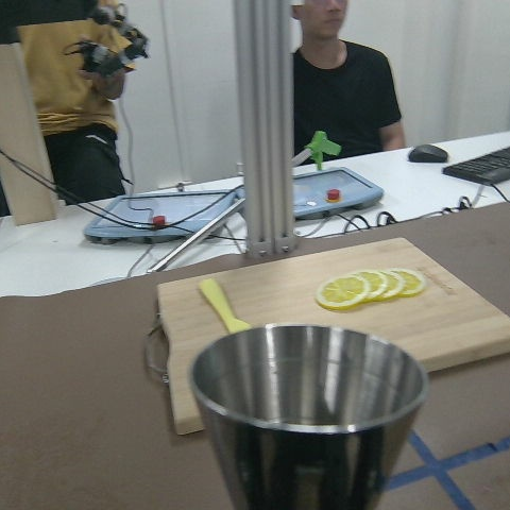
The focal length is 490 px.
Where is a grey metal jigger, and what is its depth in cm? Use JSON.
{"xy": [309, 408], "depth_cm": 13.4}
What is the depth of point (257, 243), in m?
0.658
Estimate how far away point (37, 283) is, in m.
0.894
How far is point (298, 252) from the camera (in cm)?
66.7
